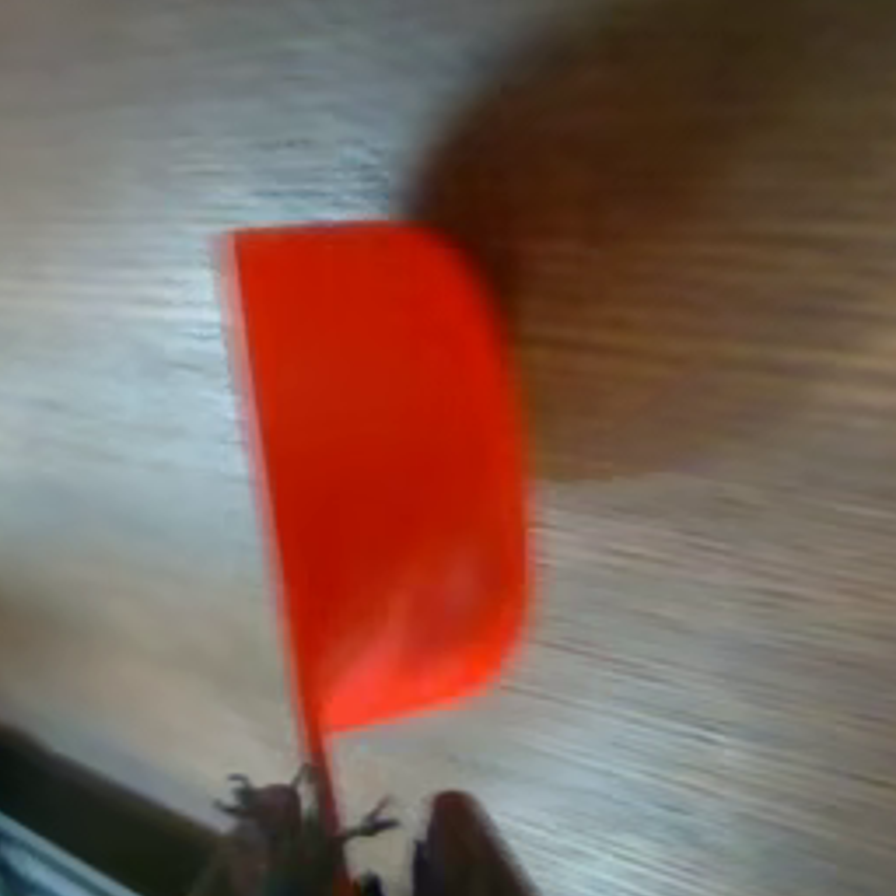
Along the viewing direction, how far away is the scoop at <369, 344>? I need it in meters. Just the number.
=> 0.110
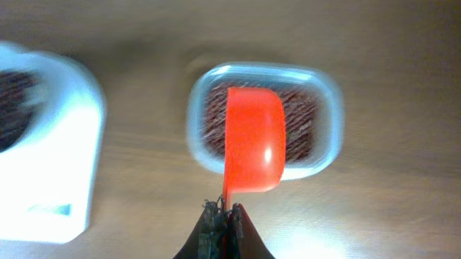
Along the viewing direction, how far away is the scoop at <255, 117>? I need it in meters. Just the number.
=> 0.108
